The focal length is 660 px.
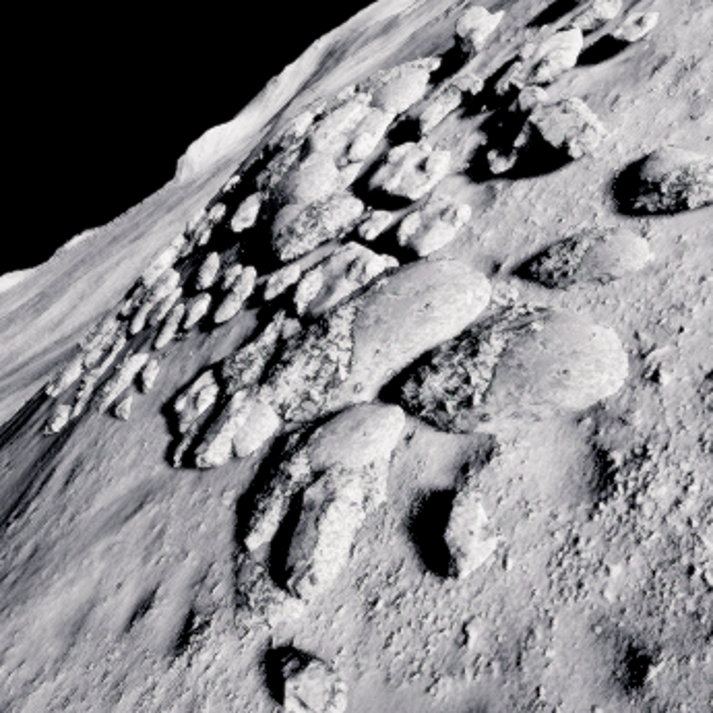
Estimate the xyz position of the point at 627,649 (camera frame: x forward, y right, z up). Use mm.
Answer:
(4122, 1575, -1751)

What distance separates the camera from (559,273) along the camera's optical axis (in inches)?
259

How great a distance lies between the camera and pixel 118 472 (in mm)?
9965

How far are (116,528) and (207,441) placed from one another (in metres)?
2.06

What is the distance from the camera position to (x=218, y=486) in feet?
25.5

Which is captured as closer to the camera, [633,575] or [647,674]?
[647,674]

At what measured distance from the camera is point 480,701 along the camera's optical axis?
14.3 feet

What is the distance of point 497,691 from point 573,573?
935 millimetres

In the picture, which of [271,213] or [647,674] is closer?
[647,674]

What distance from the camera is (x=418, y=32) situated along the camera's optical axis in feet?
82.7

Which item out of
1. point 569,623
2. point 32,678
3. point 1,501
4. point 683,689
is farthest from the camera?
point 1,501

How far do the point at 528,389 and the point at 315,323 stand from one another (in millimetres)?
3179

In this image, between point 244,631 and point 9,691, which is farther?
point 9,691

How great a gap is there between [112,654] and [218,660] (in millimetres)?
1766

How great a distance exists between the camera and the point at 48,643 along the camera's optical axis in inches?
302

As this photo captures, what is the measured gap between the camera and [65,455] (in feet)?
39.2

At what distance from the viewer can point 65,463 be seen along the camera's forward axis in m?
11.7

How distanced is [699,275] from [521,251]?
1.86m

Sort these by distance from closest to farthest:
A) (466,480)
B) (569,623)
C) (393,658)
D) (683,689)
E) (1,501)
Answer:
(683,689) < (569,623) < (393,658) < (466,480) < (1,501)

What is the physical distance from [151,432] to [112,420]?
72.8 inches

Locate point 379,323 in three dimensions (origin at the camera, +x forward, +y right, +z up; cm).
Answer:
(723, 20, 35)

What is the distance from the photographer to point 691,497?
458 centimetres

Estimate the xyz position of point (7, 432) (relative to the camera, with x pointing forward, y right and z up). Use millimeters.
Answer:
(20520, -11622, -2536)
